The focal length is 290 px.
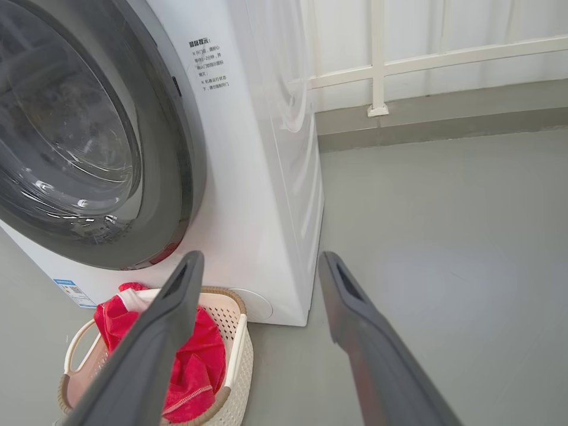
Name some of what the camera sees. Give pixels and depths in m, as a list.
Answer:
- low kerb (465,119): 1.064 m

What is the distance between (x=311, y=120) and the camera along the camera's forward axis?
68.5cm

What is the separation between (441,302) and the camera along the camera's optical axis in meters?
0.57

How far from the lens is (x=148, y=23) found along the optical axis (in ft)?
0.85

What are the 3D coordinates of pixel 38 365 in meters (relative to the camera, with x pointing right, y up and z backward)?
(-0.555, -0.348, -0.584)

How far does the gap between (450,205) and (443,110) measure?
0.50m

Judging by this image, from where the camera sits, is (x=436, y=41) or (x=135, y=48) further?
(x=436, y=41)

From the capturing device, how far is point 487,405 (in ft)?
1.39

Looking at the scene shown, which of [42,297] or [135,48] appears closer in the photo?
[135,48]

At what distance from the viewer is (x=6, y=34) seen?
316 mm

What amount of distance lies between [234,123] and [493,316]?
542 millimetres

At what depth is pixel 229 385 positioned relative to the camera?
13.90 inches

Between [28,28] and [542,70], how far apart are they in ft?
5.04

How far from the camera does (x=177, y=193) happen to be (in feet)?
1.12

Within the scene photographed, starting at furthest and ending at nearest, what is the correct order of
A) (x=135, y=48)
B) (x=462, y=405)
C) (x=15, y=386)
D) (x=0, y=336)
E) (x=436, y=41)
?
(x=436, y=41) → (x=0, y=336) → (x=15, y=386) → (x=462, y=405) → (x=135, y=48)

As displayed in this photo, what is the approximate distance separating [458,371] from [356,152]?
2.672 ft

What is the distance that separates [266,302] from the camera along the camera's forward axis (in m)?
0.52

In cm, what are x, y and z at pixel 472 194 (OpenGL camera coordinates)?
(49.1, 4.7, -80.7)
